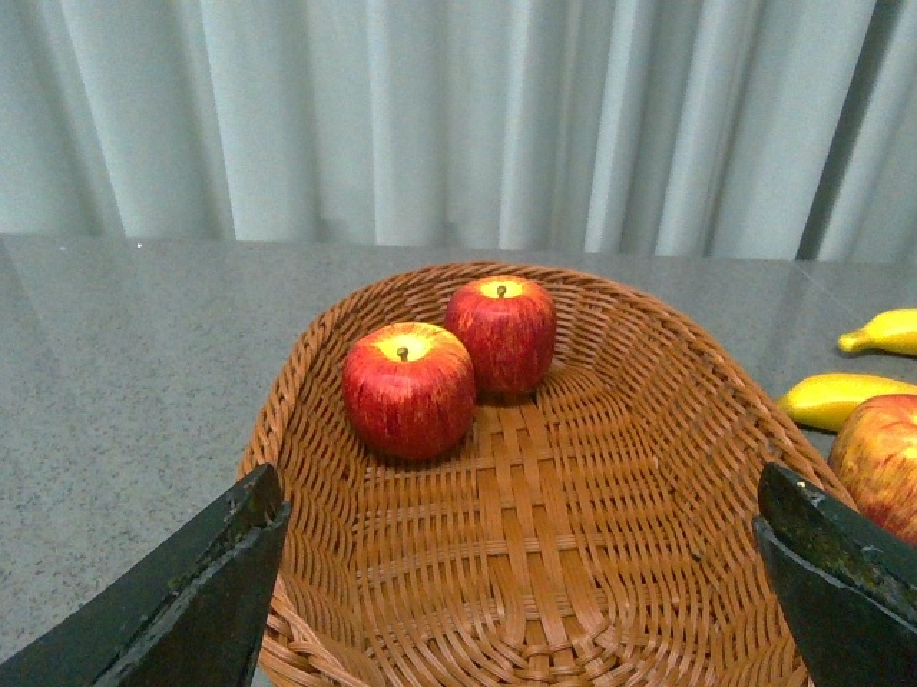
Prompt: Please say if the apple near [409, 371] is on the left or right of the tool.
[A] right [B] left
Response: B

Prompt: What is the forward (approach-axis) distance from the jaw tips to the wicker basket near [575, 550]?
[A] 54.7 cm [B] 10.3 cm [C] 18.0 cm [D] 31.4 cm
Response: B

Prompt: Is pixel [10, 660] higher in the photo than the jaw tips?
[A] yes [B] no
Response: B

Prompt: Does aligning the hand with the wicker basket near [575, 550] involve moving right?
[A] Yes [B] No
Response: A

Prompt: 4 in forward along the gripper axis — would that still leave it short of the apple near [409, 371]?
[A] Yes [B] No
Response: A

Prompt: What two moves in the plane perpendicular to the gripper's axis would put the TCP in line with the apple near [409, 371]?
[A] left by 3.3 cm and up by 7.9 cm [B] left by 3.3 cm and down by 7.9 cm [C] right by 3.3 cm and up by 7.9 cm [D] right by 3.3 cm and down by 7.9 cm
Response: B

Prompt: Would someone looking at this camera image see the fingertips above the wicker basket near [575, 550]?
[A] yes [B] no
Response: A

